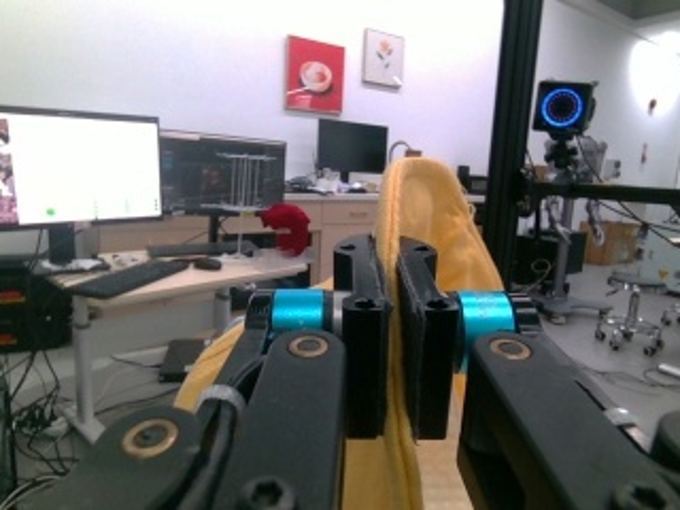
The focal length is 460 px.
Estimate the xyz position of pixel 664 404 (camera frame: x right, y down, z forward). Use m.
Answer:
(1.593, 0.737, 2.261)

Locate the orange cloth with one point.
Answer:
(417, 228)

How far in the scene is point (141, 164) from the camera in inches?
63.46

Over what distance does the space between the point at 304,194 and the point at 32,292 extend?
5.296 feet

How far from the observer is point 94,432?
1.602 m

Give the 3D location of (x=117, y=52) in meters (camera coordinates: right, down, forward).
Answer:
(-1.306, -1.195, 2.684)

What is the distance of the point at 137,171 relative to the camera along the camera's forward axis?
1.604 metres

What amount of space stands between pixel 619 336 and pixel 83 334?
3.125 metres

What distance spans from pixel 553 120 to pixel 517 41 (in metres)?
0.309

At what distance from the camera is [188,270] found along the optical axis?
5.292ft

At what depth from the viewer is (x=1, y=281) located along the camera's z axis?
2293mm

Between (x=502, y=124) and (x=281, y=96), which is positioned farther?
(x=281, y=96)

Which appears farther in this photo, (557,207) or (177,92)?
(557,207)

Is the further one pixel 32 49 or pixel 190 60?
pixel 190 60

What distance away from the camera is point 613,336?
3.048 meters

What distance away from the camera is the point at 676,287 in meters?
3.620

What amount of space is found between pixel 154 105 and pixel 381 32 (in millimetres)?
1956

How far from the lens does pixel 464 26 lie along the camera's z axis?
4.258 metres
